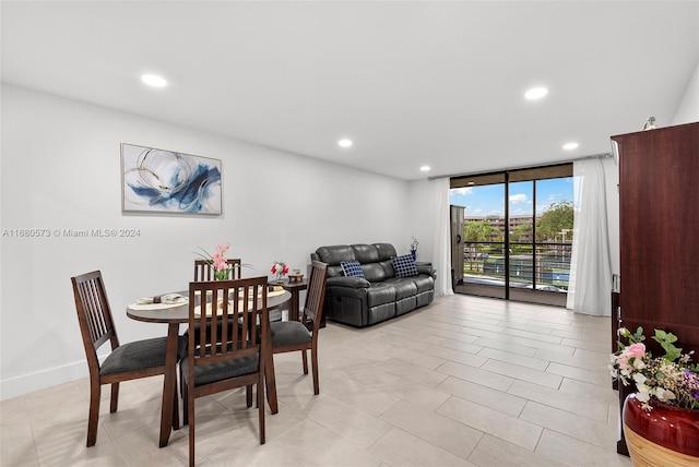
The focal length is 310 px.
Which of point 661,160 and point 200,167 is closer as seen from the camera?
point 661,160

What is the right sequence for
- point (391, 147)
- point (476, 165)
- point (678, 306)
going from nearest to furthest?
1. point (678, 306)
2. point (391, 147)
3. point (476, 165)

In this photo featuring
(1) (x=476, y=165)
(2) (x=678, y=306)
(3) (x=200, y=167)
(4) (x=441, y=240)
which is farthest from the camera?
(4) (x=441, y=240)

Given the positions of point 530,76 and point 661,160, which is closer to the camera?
point 661,160

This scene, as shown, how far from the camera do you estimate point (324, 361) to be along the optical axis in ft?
10.3

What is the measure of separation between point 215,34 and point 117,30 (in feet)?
1.86

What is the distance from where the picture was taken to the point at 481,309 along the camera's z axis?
5.28m

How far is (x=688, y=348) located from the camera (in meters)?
1.60

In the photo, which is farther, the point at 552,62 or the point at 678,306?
the point at 552,62

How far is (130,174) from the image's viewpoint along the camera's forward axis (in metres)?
3.07

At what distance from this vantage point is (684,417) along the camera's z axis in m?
1.36

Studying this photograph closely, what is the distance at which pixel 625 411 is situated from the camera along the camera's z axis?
5.16 ft

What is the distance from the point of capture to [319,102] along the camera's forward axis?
9.41 ft

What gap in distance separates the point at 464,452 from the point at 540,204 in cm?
568

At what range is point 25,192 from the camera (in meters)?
2.56

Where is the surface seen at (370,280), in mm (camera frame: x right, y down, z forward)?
(365, 814, 5352)

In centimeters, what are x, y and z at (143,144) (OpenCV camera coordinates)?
(-209, -90, 317)

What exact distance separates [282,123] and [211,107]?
0.74 meters

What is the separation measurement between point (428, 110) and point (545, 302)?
4.67m

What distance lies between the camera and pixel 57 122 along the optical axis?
2.70 metres

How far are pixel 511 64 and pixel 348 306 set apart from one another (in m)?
3.26

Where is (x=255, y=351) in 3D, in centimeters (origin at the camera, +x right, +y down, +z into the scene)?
(-59, 74, 196)

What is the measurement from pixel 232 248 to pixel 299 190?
141 centimetres
